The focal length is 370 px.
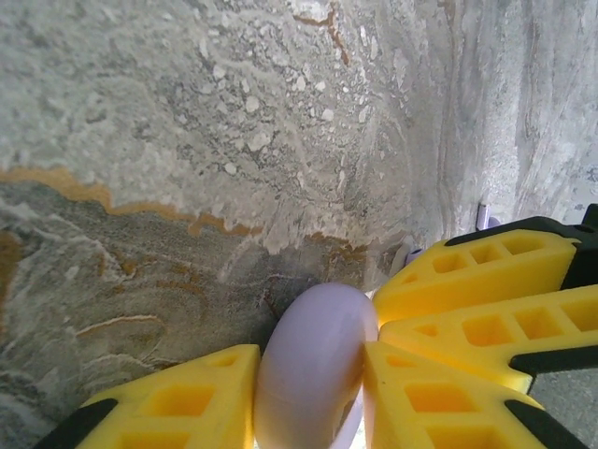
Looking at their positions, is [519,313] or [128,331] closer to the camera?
[128,331]

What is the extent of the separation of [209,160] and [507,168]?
228mm

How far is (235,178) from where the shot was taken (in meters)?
0.08

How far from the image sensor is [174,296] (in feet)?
0.24

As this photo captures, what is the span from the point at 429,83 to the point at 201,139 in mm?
92

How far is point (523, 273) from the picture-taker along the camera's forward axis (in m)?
0.11

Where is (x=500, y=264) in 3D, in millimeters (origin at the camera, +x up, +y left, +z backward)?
(-12, -61, -113)

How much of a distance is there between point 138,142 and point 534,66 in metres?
0.24

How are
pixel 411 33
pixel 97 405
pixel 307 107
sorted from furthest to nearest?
pixel 411 33 → pixel 307 107 → pixel 97 405

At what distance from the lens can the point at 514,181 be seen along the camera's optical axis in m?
0.26

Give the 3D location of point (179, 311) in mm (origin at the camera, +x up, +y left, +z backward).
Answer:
(-18, 25, -75)

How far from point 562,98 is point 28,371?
1.269ft

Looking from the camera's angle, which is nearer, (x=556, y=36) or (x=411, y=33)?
(x=411, y=33)

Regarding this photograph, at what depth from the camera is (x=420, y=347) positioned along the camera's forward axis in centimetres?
9.4

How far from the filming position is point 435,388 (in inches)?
2.68

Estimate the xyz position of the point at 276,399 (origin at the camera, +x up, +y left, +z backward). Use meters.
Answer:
(-0.037, 0.006, -0.077)

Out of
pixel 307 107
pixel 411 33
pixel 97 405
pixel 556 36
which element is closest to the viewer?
pixel 97 405

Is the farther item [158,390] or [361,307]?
[361,307]

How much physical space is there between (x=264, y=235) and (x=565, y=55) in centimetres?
29.9

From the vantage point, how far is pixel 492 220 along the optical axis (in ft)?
0.75

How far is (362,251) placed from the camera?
0.12 meters

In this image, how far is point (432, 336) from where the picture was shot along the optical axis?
3.87 inches

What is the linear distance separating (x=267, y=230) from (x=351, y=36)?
0.05m
